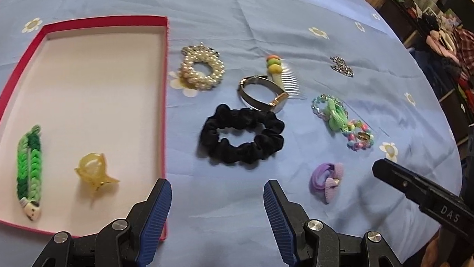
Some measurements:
In the real world, how long is the black scrunchie, in inches? Tell me briefly.
About 3.4 in, I think.
